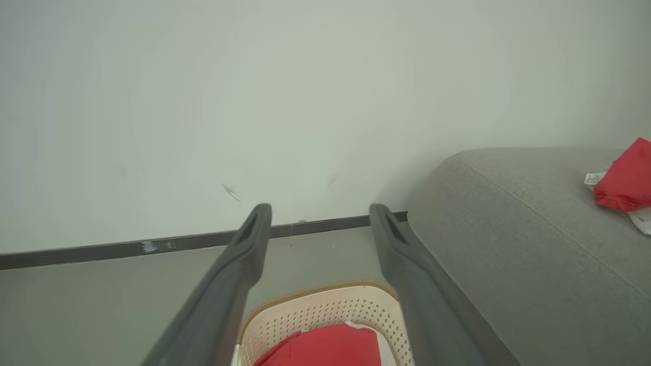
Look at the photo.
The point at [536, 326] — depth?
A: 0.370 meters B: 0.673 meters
A
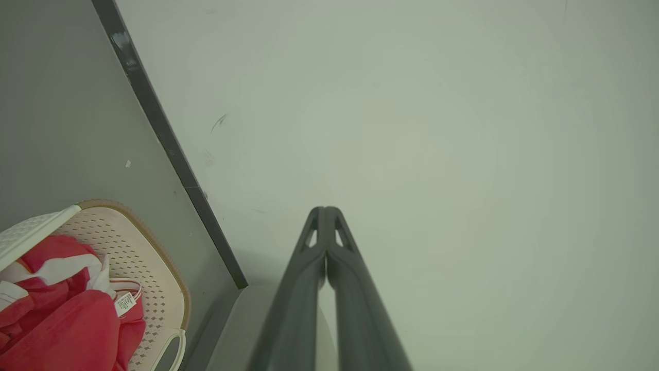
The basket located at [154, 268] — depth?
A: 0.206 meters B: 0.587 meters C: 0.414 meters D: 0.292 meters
C
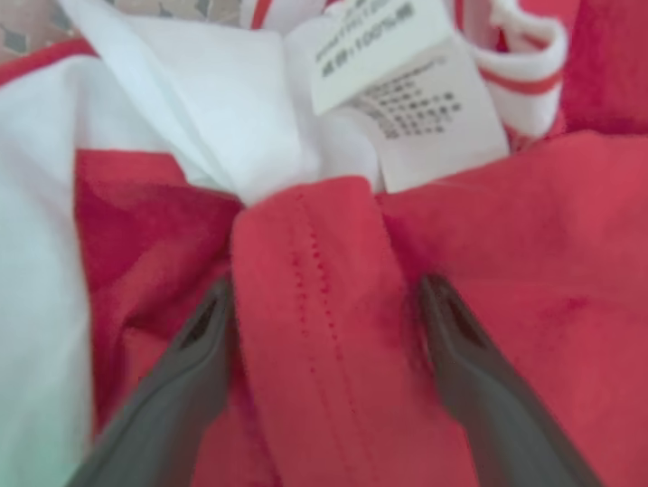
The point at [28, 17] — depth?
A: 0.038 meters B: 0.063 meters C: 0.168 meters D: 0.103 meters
D
